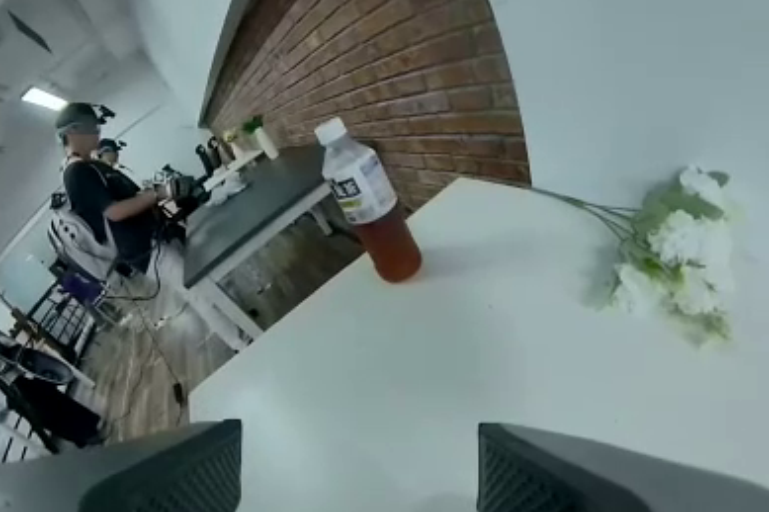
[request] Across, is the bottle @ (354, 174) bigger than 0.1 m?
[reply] no
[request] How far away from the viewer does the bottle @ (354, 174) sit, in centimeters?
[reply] around 29.0 cm
